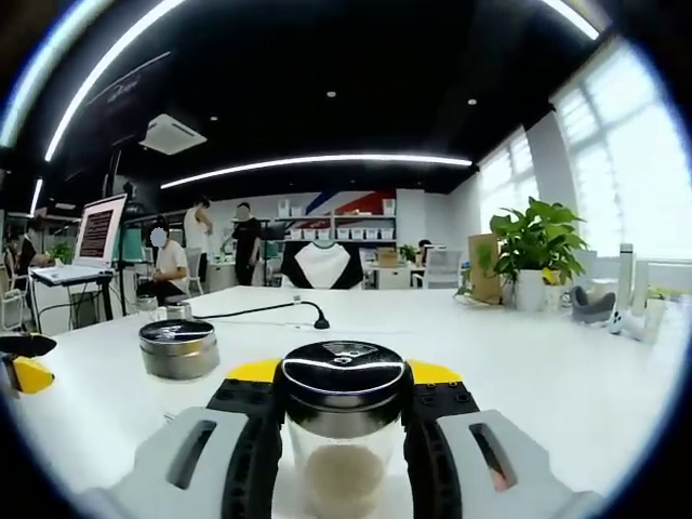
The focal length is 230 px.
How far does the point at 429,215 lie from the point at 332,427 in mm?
5154

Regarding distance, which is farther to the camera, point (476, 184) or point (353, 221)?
point (353, 221)

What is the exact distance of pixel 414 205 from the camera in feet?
15.708

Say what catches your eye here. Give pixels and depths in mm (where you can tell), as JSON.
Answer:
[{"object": "white table", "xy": [519, 369], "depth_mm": 235}, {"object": "potted plant", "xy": [535, 248], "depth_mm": 472}, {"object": "clear seasoning bottle", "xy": [344, 460]}]

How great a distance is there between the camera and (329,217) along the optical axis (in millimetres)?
4945

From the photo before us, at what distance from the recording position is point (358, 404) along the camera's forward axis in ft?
0.230

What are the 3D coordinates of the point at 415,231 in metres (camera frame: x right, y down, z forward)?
(1.546, -0.593, 4.750)

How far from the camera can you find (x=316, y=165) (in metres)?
4.317

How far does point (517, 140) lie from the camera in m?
2.081

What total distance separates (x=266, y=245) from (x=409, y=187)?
331.6cm

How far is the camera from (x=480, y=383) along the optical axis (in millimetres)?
228

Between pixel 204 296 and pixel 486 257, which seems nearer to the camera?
pixel 486 257

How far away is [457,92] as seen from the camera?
180.4 cm

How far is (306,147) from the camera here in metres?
3.408

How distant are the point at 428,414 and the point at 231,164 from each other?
14.971 ft

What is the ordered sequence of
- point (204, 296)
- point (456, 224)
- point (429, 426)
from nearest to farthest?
point (429, 426)
point (204, 296)
point (456, 224)

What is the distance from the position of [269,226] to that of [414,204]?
10.120 ft

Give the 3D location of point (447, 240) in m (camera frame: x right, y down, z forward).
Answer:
(2.264, -0.414, 4.663)
